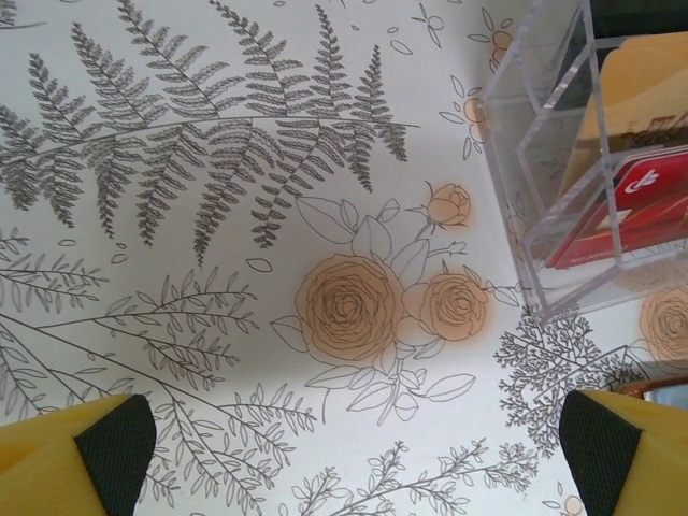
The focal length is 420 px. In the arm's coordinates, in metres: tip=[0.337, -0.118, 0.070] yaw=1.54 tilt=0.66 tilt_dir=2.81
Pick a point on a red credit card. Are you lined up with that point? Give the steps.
Red credit card: pixel (650, 190)
Spot straight below the gripper: (319, 383)
Gap right in the picture ~ 0.105 m
Gap up in the picture ~ 0.063 m
Picture right, in the arm's axes = (cos(yaw), sin(yaw)) = (cos(1.54), sin(1.54)) = (0.031, 1.000)
Picture up, in the arm's axes = (-sin(yaw), cos(yaw)) = (-1.000, 0.031)
Move = gap right * picture right + gap up * picture up = 0.105 * (0.031, 1.000) + 0.063 * (-1.000, 0.031) = (-0.060, 0.107) m
Target = tip + move = (0.337, -0.118) + (-0.060, 0.107) = (0.277, -0.011) m
Length of the move = sqrt((-0.060)**2 + 0.107**2) = 0.123 m
Lined up (within 0.02 m)? 0.123 >= 0.02, so no
